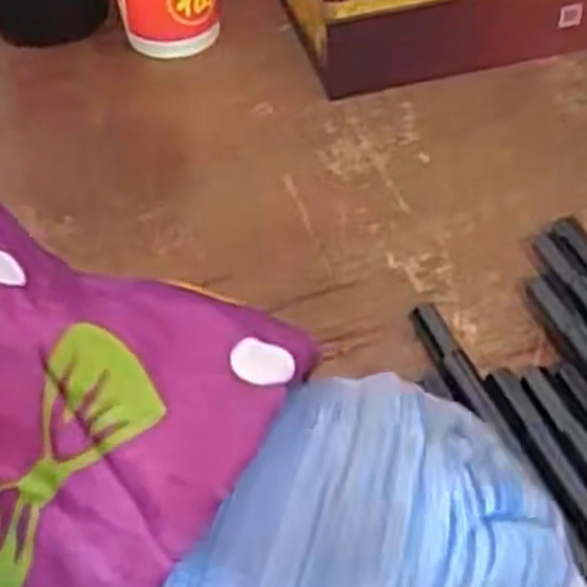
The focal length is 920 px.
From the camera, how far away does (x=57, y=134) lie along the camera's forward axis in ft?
1.69

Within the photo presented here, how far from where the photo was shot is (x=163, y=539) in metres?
0.22

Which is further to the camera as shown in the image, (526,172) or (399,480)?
(526,172)

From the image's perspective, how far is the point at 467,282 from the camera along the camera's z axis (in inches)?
15.68

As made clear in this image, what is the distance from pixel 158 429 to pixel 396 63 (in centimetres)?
32.1

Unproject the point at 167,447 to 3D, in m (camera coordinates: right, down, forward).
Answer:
(-0.029, 0.036, 0.224)

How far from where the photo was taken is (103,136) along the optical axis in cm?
49.9

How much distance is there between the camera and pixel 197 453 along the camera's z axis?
225mm

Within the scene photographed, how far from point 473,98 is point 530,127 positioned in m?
0.04

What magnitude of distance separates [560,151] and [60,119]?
271mm

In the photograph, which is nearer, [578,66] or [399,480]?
[399,480]

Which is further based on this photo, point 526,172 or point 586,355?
point 526,172

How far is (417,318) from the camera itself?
0.37 m

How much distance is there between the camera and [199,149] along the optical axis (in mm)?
475

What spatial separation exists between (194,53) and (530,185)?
8.40 inches

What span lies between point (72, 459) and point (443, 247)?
22.7cm

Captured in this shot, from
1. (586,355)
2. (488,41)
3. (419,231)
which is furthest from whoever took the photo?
(488,41)

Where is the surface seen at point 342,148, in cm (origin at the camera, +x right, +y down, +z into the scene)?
(2.5, -7.4, 46.4)

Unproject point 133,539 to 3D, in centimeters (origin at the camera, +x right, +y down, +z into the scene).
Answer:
(-3.6, 5.5, 21.9)

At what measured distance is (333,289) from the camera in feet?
1.31

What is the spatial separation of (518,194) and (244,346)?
9.27 inches

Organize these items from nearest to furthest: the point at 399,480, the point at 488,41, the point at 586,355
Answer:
the point at 399,480 < the point at 586,355 < the point at 488,41

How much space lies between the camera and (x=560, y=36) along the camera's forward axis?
1.621 feet
